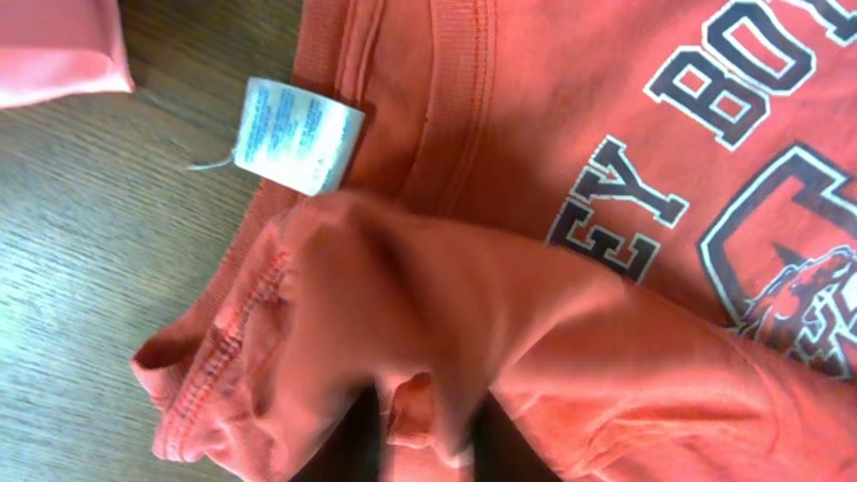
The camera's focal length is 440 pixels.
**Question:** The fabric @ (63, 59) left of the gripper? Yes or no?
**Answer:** Yes

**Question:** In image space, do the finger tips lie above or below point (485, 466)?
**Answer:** Above

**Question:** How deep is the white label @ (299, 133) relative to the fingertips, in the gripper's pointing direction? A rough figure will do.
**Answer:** 3 inches

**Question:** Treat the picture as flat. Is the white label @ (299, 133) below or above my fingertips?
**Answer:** Above

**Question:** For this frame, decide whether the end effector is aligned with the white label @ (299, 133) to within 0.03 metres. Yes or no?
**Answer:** No

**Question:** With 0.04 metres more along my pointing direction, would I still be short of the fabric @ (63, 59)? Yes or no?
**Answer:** Yes

